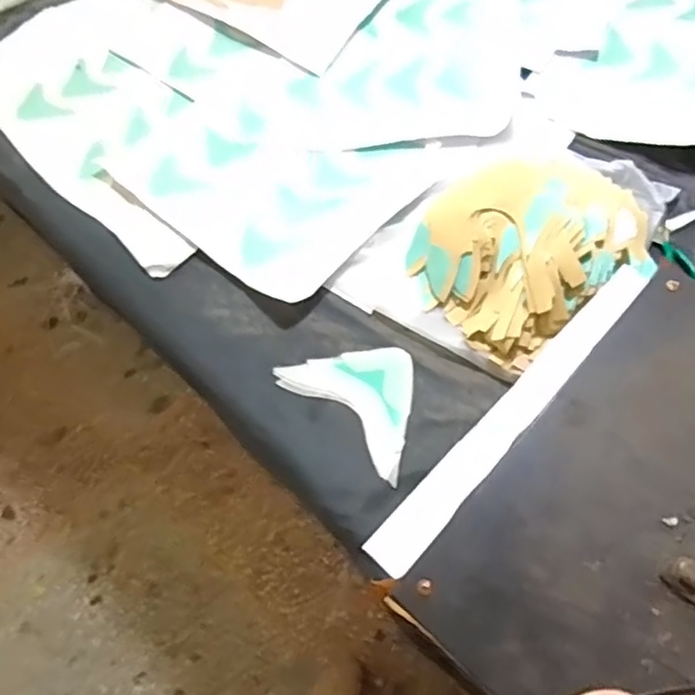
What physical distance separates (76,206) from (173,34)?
0.39 m

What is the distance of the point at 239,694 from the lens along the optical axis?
4.264 feet

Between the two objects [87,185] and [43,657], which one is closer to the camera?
[87,185]

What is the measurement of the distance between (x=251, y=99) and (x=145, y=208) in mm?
253

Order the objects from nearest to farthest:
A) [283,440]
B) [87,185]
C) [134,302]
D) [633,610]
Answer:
[633,610]
[283,440]
[134,302]
[87,185]

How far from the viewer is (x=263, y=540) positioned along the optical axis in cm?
144.5

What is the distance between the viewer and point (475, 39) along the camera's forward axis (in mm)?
943

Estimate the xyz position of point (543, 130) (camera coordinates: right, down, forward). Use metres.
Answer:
(0.281, -0.310, 0.842)

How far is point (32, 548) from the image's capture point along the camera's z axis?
1.51 meters

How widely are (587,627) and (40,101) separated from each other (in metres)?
1.08

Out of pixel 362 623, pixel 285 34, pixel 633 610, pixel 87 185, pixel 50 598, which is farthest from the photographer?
pixel 50 598

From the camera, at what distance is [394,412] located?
710mm

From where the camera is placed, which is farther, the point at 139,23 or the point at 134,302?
the point at 139,23

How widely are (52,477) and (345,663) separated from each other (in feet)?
2.80

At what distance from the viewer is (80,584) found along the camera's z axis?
4.738 ft

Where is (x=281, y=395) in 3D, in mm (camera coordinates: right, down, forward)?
(-78, 56, 740)

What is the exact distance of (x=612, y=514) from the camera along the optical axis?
0.47m

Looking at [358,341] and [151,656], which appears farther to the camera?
[151,656]

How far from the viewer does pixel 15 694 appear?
1.36 metres

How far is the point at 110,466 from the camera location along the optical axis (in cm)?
158.1

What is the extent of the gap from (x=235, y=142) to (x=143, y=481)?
93.8cm

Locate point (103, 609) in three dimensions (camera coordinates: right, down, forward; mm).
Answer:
(-533, 576, 1416)

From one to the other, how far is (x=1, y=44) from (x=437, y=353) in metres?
0.98
